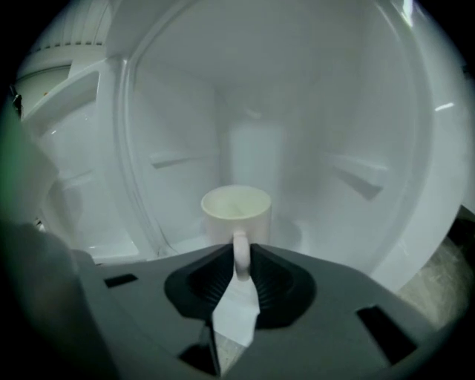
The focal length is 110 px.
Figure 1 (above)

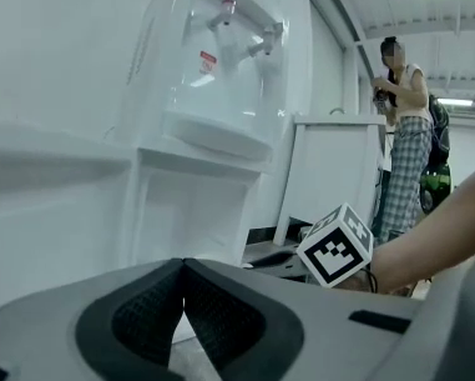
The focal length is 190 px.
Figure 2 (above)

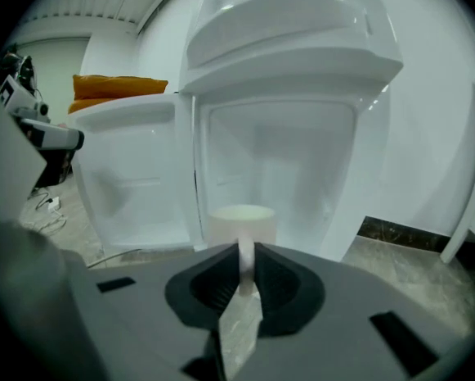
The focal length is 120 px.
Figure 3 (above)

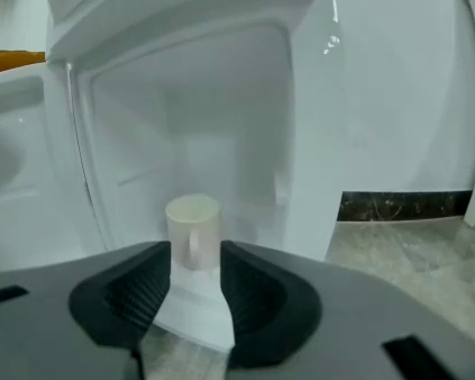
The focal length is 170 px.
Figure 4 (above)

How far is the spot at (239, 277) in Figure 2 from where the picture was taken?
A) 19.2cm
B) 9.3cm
B)
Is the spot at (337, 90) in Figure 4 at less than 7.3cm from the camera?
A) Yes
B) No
B)
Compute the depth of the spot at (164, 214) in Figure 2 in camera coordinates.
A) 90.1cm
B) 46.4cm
B)
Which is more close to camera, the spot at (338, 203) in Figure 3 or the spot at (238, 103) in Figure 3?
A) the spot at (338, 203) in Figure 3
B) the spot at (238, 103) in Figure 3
A)
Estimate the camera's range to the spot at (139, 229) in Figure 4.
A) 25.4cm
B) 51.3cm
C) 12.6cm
A)
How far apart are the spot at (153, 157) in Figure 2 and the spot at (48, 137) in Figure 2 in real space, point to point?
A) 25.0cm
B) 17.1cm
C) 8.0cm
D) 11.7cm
B)
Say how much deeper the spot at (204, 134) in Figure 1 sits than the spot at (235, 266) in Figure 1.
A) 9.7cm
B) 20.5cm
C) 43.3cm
A)
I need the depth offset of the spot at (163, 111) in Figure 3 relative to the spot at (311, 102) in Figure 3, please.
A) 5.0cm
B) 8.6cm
B)
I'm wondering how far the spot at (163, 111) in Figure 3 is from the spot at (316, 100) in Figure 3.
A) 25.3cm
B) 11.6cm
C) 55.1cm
A)
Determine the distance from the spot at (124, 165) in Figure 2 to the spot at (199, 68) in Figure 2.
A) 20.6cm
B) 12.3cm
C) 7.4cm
A)
